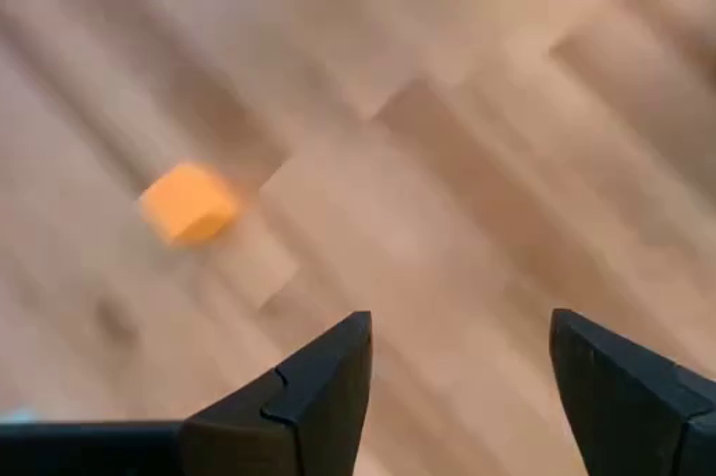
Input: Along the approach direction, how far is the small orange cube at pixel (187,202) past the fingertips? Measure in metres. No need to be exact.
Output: 0.13
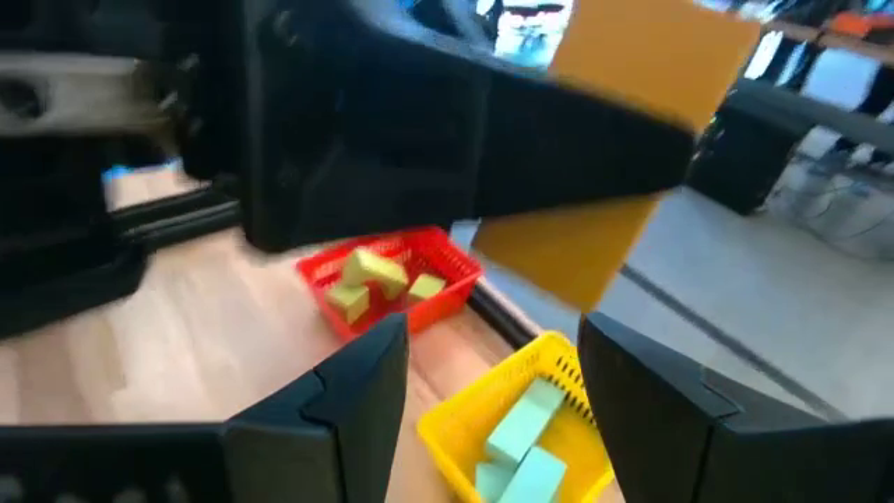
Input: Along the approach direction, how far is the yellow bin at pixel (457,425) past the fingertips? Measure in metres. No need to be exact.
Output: 0.19
